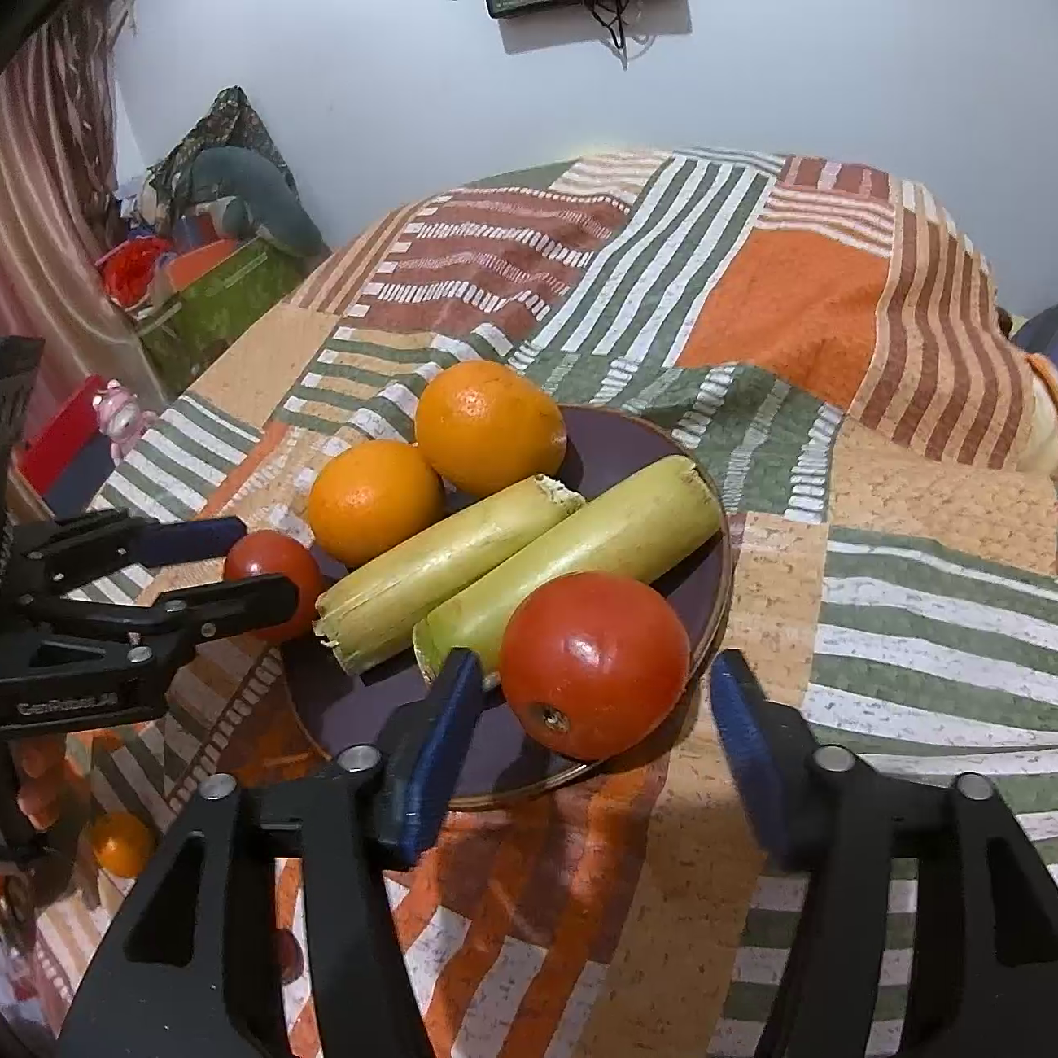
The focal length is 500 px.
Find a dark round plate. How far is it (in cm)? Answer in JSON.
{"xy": [343, 710], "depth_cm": 16.9}
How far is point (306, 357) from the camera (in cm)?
35.6
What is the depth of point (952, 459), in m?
0.248
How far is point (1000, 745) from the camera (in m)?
0.117
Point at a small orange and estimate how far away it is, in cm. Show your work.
Location: (487, 427)
Endpoints: (419, 447), (555, 402)
Size in pixels = √((555 - 419)² + (447 - 402)²) = 143 px
Physical size ≈ 6.0 cm
Depth = focal length × physical size / size in pixels = 500 × 6.0 / 143 = 21.0 cm
